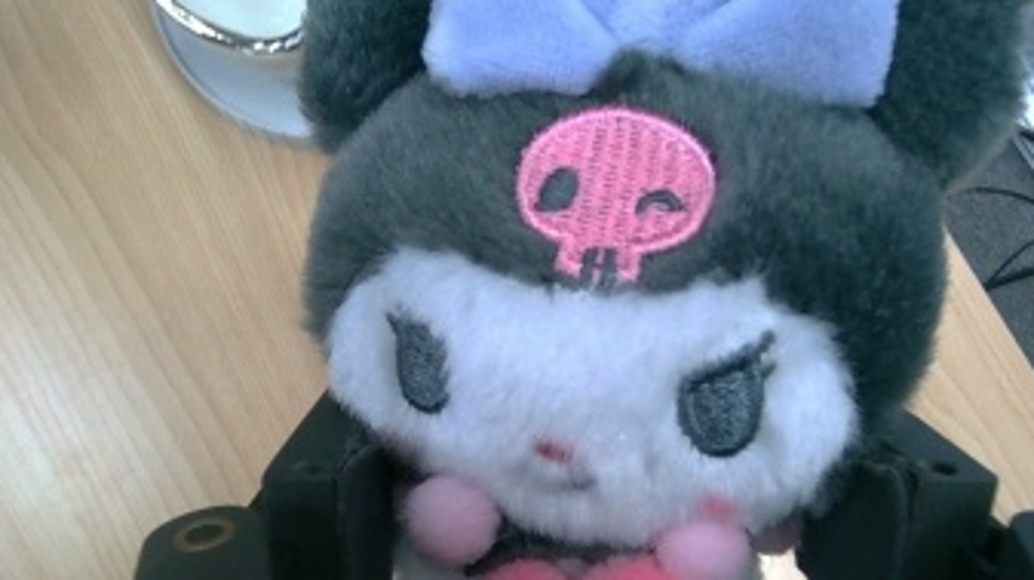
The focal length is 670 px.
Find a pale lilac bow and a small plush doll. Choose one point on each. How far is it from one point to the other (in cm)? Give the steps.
Pale lilac bow: at (507, 44), depth: about 6.3 cm
Small plush doll: at (627, 280), depth: about 6.6 cm
Gap in the image plane: about 2.5 cm
Depth gap = 6.6 - 6.3 = 0.3 cm
Distance = sqrt(gap in the image plane^2 + depth gap^2) = sqrt(2.5^2 + 0.3^2) = 2.5 cm
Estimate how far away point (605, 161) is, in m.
0.064
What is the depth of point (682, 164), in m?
0.063
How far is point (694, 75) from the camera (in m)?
0.063
